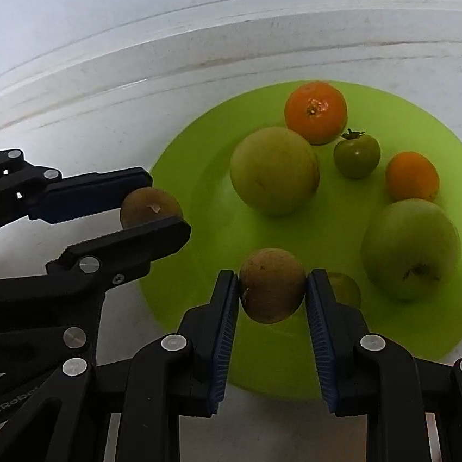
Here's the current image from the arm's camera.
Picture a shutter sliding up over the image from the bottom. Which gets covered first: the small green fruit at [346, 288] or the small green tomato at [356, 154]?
The small green fruit
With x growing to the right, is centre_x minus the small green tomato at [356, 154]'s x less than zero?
Yes
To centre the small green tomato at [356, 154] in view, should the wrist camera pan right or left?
Right
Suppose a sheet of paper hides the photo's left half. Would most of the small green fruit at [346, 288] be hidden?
No
